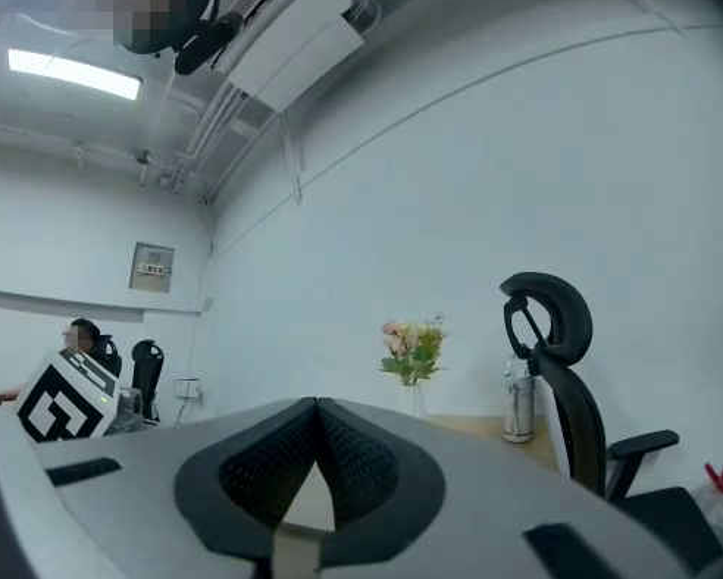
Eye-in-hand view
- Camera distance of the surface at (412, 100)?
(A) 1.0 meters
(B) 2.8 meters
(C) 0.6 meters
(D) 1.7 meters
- A
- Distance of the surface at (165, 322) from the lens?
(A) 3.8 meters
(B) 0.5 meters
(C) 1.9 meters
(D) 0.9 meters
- C
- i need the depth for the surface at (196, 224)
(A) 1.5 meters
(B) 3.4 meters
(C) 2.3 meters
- C
